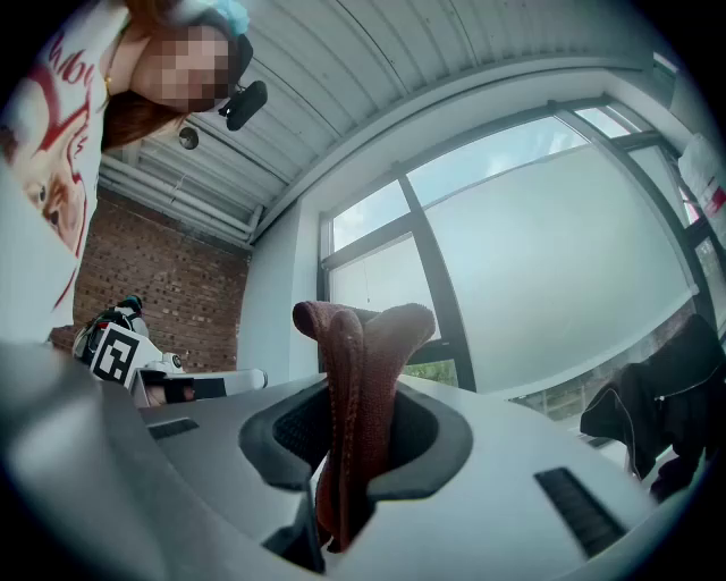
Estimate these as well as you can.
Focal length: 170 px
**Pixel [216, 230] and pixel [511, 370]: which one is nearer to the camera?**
pixel [511, 370]

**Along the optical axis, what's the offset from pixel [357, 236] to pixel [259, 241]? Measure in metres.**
approx. 0.63m

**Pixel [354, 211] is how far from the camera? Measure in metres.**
approx. 1.60m

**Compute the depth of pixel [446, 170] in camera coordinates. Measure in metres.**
approx. 1.11m

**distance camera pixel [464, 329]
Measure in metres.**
approx. 0.73m

